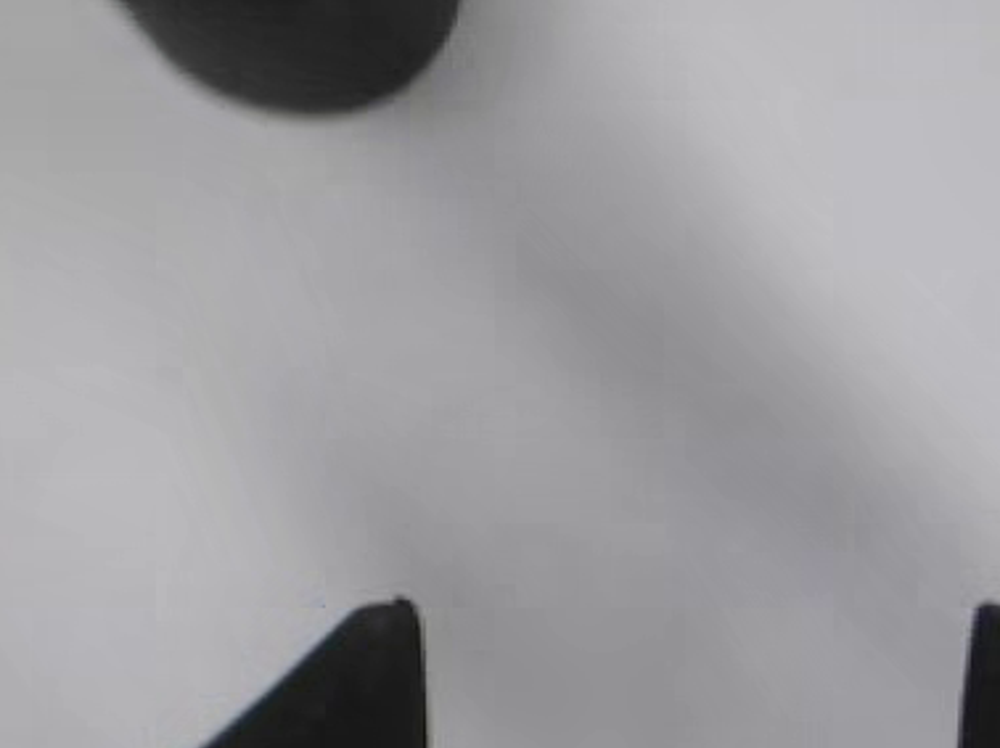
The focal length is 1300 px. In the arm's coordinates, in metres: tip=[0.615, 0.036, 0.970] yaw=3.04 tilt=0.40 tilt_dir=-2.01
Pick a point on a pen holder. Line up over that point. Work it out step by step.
Pen holder: pixel (313, 46)
Going straight down, the gripper lands at: (563, 492)
Offset right in the picture ≈ -0.050 m
Offset up in the picture ≈ 0.087 m
Picture right, in the arm's axes = (cos(yaw), sin(yaw)) = (cos(3.04), sin(3.04)) = (-0.995, 0.101)
Picture up, in the arm's axes = (-sin(yaw), cos(yaw)) = (-0.101, -0.995)
Move = offset right × picture right + offset up × picture up = -0.050 × (-0.995, 0.101) + 0.087 × (-0.101, -0.995) = (0.041, -0.092) m
Goal = tip + move = (0.615, 0.036) + (0.041, -0.092) = (0.656, -0.056) m
Distance to move = √(0.041² + (-0.092)²) = 0.101 m
Already lined up (within 0.02 m)? 0.101 ≥ 0.02, so no
